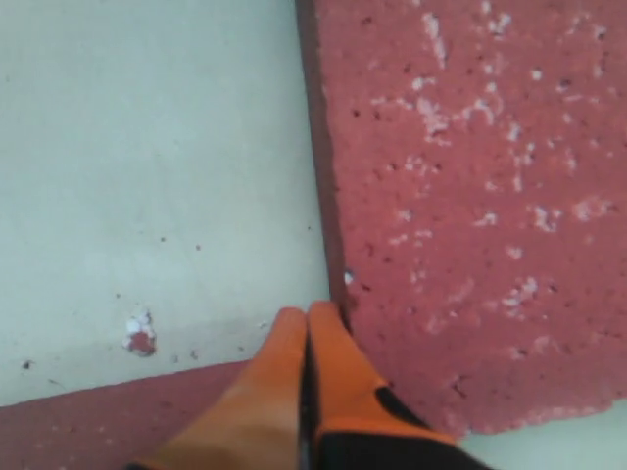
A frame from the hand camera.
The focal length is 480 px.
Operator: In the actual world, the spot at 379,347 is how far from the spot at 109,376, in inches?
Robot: 3.4 in
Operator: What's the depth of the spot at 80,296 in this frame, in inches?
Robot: 5.6 in
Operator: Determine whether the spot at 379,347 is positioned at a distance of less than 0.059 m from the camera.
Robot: No
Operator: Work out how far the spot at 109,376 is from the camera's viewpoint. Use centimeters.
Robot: 14.8 cm
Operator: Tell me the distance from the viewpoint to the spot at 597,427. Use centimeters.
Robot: 17.2 cm
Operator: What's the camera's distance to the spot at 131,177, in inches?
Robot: 5.4 in
